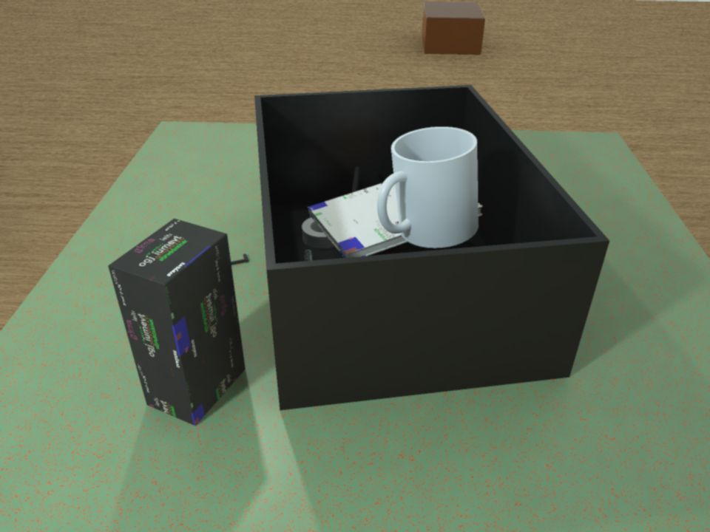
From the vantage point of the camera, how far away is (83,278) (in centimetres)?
77.8

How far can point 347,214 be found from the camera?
73.0 cm

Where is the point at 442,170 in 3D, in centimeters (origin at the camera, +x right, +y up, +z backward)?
(8.5, 9.3, -60.1)

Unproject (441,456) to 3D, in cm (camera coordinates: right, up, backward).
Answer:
(7.9, -17.3, -56.3)

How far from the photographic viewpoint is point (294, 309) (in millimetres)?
535

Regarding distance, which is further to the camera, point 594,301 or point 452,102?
point 452,102

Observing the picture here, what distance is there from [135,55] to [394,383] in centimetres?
353.6

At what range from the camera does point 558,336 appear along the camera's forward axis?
606 mm

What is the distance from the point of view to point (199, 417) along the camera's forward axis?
23.25 inches

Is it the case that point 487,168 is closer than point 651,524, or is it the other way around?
point 651,524

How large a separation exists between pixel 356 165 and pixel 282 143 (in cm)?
11.2

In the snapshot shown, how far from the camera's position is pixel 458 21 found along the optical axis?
3.555m

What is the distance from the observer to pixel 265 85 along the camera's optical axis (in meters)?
3.219

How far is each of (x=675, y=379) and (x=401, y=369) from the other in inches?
11.46

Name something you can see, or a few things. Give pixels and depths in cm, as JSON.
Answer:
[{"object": "box", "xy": [181, 318], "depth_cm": 52.2}]

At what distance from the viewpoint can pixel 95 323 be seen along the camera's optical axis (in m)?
0.709

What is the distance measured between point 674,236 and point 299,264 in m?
0.606

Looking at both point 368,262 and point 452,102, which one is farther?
point 452,102
